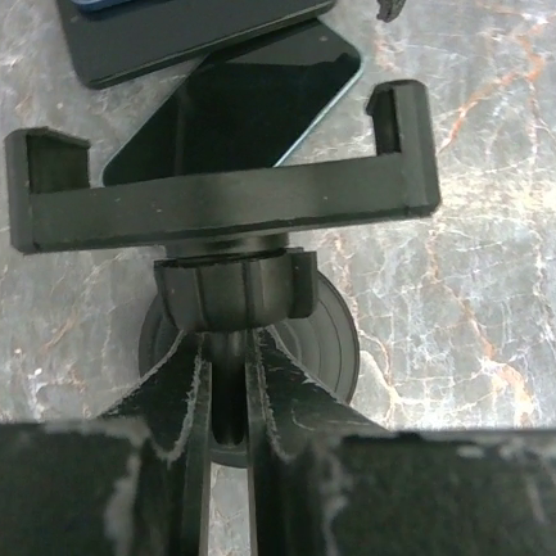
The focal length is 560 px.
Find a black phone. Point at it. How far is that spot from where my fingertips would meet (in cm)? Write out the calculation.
Where the fingertips would meet: at (236, 320), depth: about 14.9 cm
Black phone: at (149, 34), depth: about 29.6 cm
Forward = object depth - fingertip depth = 29.6 - 14.9 = 14.7 cm
Right of the fingertips: about -4.8 cm
Down from the fingertips: about -13.5 cm
Straight-line distance = sqrt(forward^2 + right^2 + down^2) = sqrt(14.7^2 + (-4.8)^2 + (-13.5)^2) = 20.5 cm
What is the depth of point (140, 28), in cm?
29.7
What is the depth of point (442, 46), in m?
0.300
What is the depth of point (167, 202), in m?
0.096
